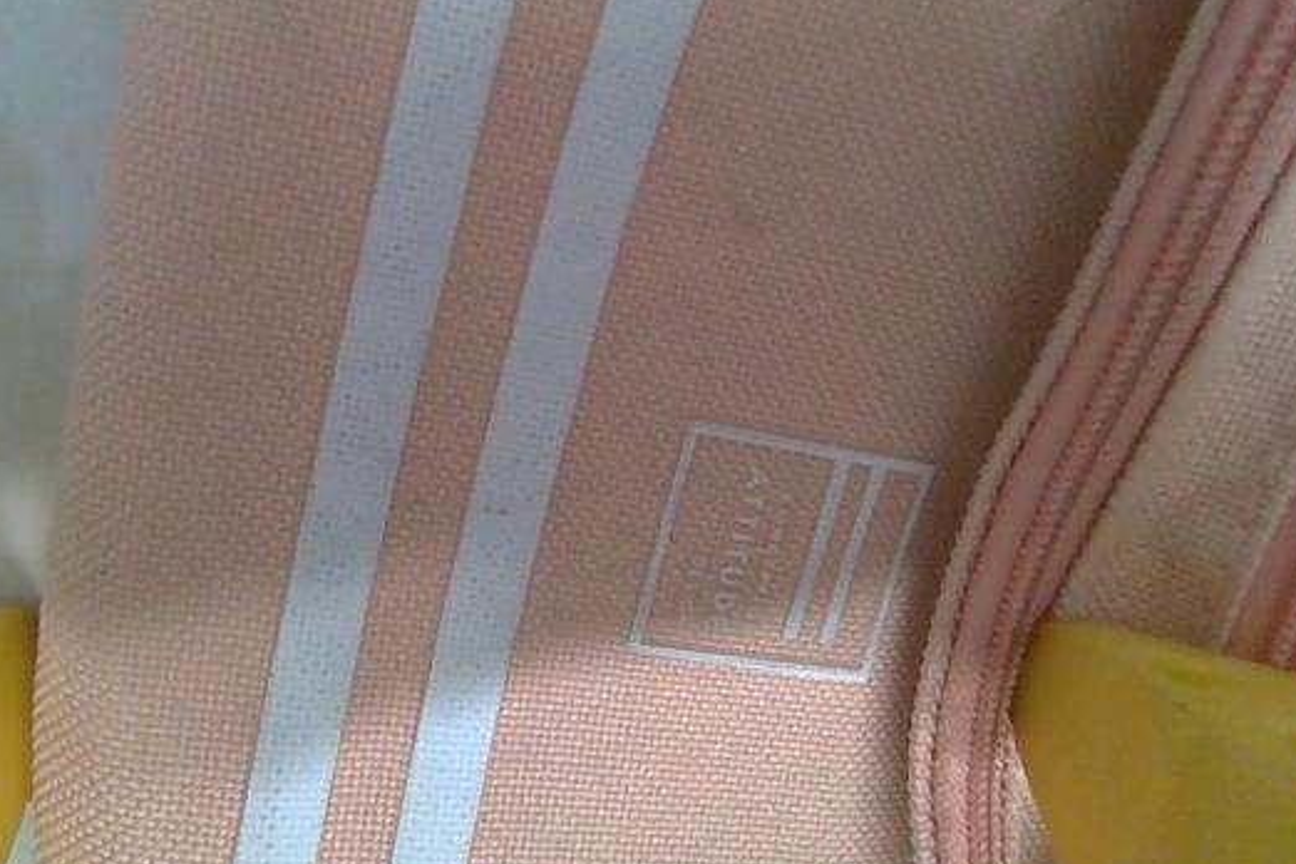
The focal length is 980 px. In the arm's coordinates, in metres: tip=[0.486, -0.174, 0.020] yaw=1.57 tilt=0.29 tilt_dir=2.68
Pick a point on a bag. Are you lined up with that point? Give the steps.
Bag: pixel (599, 438)
Where the gripper would land: (528, 667)
Gap right in the picture: about 0.005 m
Gap up in the picture: about 0.025 m
Picture right, in the arm's axes = (cos(yaw), sin(yaw)) = (cos(1.57), sin(1.57)) = (0.001, 1.000)
Picture up, in the arm's axes = (-sin(yaw), cos(yaw)) = (-1.000, 0.001)
Move = gap right * picture right + gap up * picture up = 0.005 * (0.001, 1.000) + 0.025 * (-1.000, 0.001) = (-0.025, 0.005) m
New position = tip + move = (0.486, -0.174) + (-0.025, 0.005) = (0.461, -0.169) m
Distance to move = sqrt((-0.025)^2 + 0.005^2) = 0.025 m
Lined up (within 0.02 m)? 0.025 >= 0.02, so no
